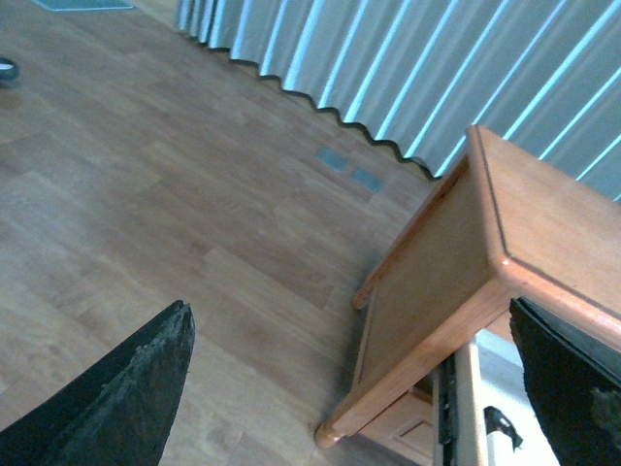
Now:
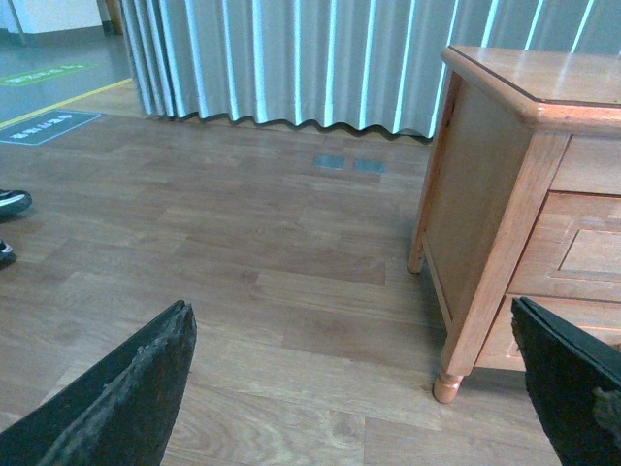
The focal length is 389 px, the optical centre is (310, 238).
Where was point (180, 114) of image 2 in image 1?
[212, 44]
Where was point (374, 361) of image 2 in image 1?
[277, 381]
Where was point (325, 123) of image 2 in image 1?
[345, 119]
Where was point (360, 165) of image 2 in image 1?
[358, 176]
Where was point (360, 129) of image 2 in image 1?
[375, 139]
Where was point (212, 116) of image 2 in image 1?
[243, 60]
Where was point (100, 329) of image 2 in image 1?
[31, 242]
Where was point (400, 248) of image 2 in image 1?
[354, 277]
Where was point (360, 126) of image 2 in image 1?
[377, 137]
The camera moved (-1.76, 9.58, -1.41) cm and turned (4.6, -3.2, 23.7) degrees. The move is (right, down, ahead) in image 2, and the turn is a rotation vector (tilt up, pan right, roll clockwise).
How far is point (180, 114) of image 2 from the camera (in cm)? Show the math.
Same point in image 1: (212, 44)
Lens distortion: small
Corrected for the turn = (212, 44) rotated by (-4.6, 3.2, -23.7) degrees = (177, 132)
Shift in y = 132 - 114 = 18 px
Pixels from centre = 132 - 238 = -106 px
Depth = (focal length × move down - pixels from centre × move ahead) / shift = (389 × 9.58 - (-106) × (-1.41)) / 18 = (3726.62 - 149.46) / 18 = 3577.16 / 18 = 198.7 cm
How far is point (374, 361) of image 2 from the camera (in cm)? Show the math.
Same point in image 1: (277, 381)
Lens distortion: small
Corrected for the turn = (277, 381) rotated by (-4.6, 3.2, -23.7) degrees = (366, 414)
Shift in y = 414 - 361 = 53 px
Pixels from centre = 414 - 238 = 176 px
Depth = (focal length × move down - pixels from centre × move ahead) / shift = (389 × 9.58 - 176 × (-1.41)) / 53 = (3726.62 - (-248.16)) / 53 = 3974.78 / 53 = 75.0 cm
